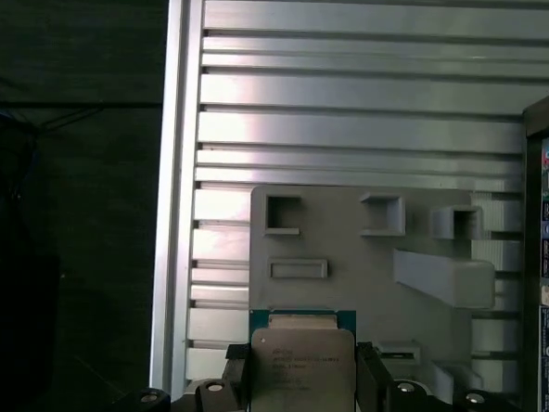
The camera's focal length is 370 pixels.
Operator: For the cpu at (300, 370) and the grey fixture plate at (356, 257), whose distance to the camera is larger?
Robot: The grey fixture plate, it's more distant.
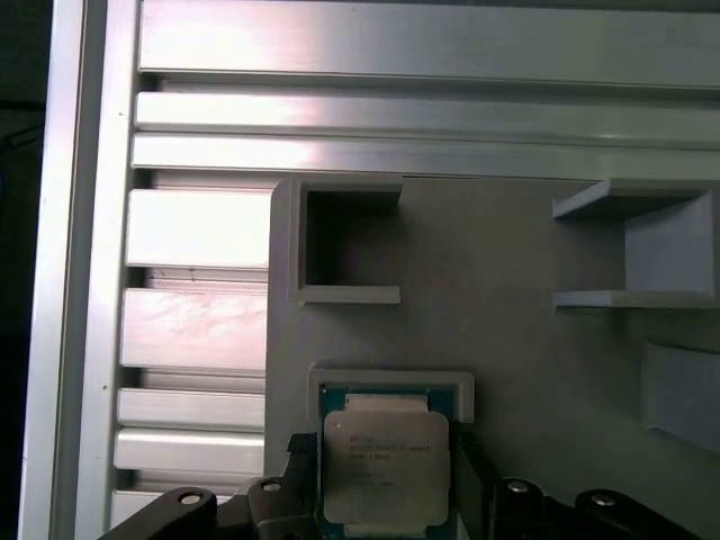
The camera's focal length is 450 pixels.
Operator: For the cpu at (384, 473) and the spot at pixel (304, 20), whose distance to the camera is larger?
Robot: The spot at pixel (304, 20), it's more distant.
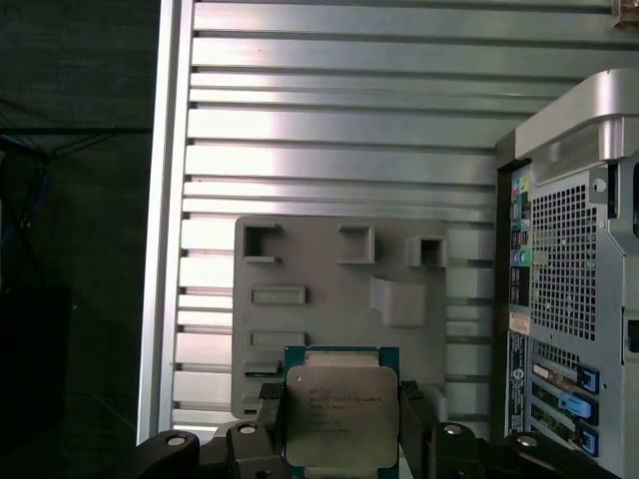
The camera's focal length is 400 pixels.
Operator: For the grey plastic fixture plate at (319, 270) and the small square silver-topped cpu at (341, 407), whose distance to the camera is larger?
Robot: The grey plastic fixture plate, it's more distant.
